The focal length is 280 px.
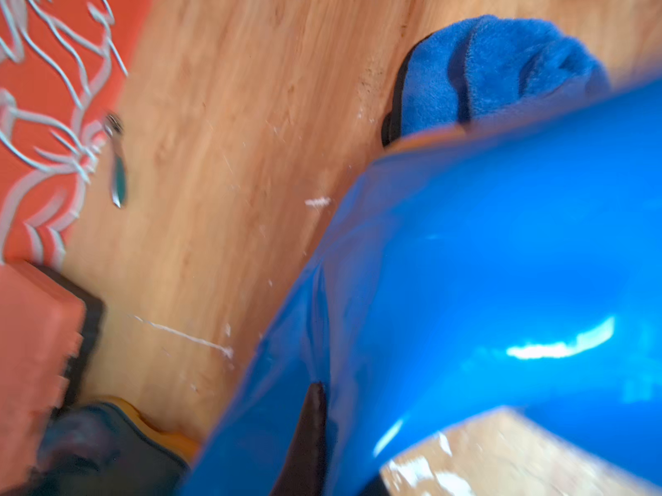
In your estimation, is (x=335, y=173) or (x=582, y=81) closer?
(x=582, y=81)

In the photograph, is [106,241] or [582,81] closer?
[582,81]

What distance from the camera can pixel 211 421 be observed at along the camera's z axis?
28.8cm

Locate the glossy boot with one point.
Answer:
(508, 279)

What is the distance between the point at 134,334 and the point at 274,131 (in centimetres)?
29.2

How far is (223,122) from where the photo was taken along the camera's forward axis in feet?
1.130

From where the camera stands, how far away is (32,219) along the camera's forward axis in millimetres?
423

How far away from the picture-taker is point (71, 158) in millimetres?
444

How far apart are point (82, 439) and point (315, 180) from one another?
1.149 ft

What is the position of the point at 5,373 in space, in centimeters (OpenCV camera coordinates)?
(-40.2, 14.5, 34.6)

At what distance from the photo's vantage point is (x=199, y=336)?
310mm

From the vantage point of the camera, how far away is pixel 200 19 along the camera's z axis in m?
0.393

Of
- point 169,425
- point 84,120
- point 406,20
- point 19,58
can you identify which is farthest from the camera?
point 84,120

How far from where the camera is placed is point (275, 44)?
0.330 metres

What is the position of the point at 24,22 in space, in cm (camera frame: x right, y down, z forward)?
(-41.7, -28.6, 36.8)

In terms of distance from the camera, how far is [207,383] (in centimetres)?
29.7

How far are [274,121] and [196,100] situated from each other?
14.2cm

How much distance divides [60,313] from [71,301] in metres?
0.017
